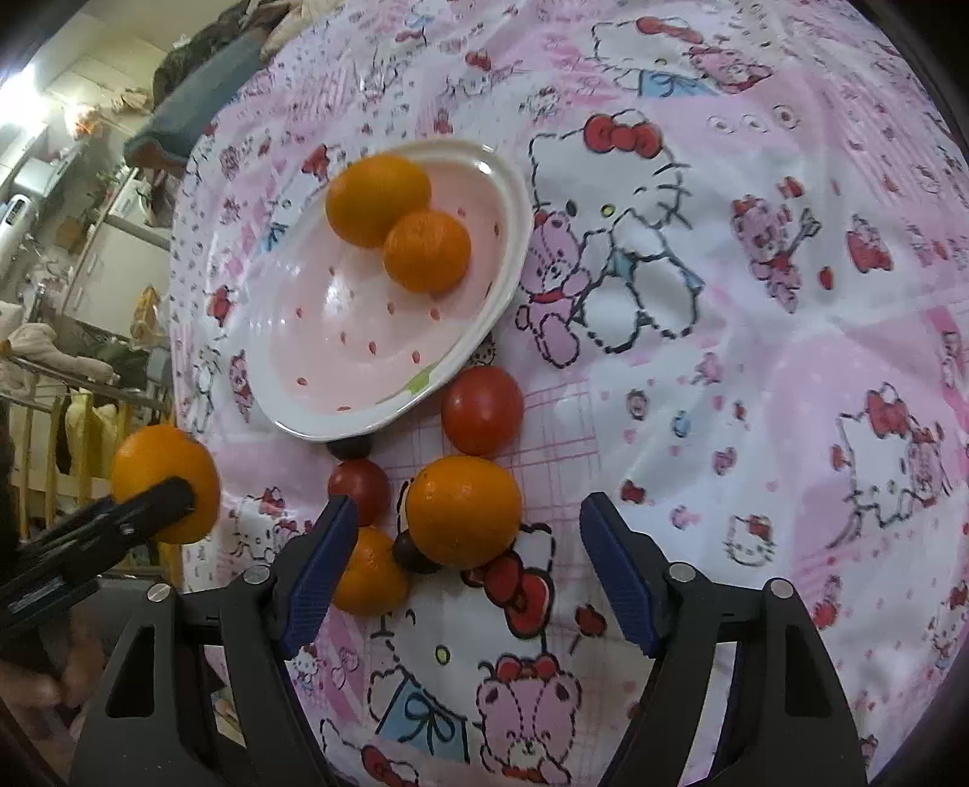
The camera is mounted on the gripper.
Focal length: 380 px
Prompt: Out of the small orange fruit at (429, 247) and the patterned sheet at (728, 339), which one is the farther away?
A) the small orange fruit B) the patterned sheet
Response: A

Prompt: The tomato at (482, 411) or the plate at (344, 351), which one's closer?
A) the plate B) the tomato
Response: B

